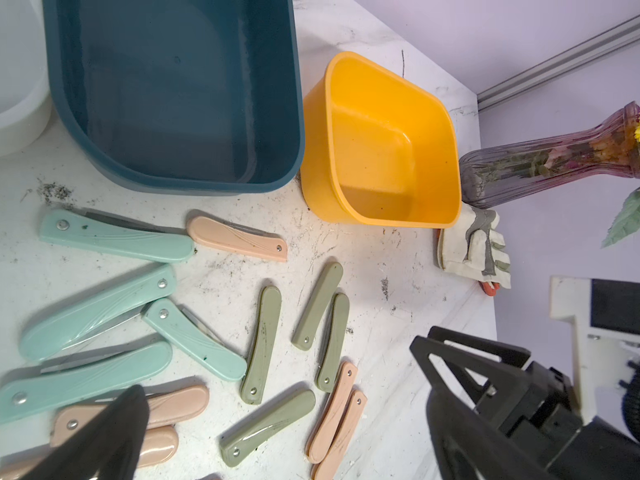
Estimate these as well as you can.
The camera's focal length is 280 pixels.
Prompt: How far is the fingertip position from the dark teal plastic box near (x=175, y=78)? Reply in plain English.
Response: I'd put it at 254mm.

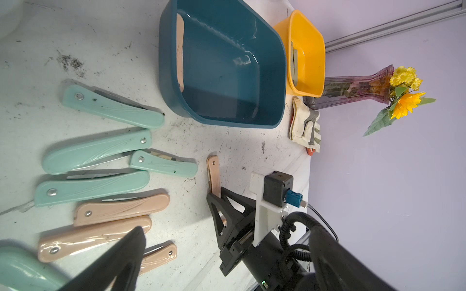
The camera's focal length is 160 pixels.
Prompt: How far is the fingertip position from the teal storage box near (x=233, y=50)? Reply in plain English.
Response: I'd put it at 308mm.

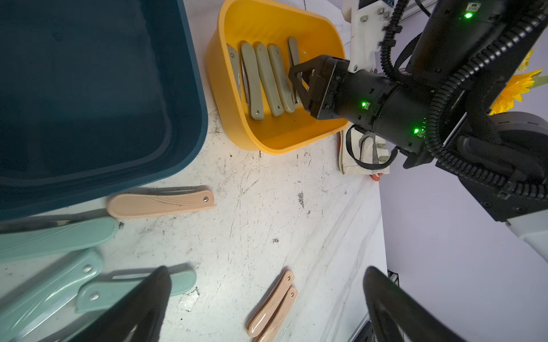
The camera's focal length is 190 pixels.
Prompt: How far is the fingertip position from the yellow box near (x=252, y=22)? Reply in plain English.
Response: I'd put it at 268mm.

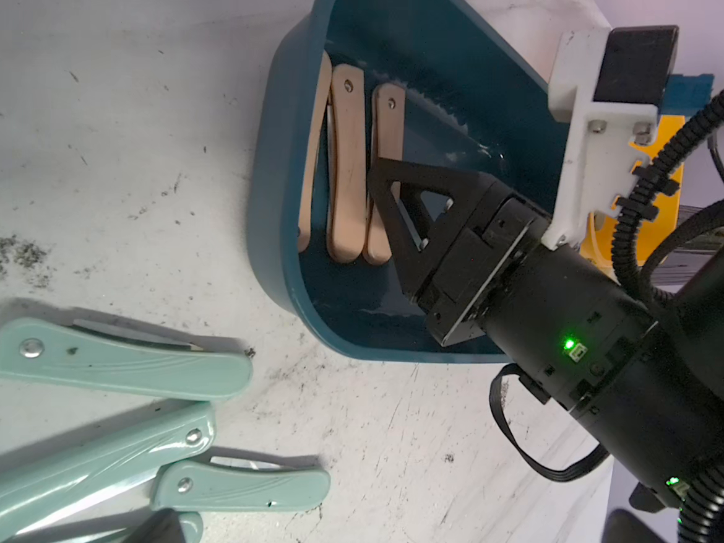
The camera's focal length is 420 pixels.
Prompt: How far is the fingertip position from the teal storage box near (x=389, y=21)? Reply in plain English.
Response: I'd put it at 219mm.

